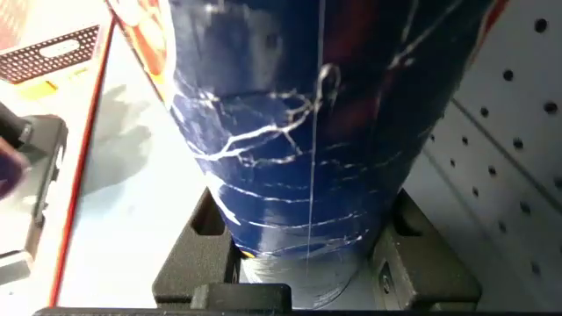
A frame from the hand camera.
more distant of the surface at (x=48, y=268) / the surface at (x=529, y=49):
the surface at (x=48, y=268)
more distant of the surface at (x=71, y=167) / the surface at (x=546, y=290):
the surface at (x=71, y=167)
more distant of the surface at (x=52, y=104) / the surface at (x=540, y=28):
the surface at (x=52, y=104)
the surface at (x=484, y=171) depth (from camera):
17 centimeters
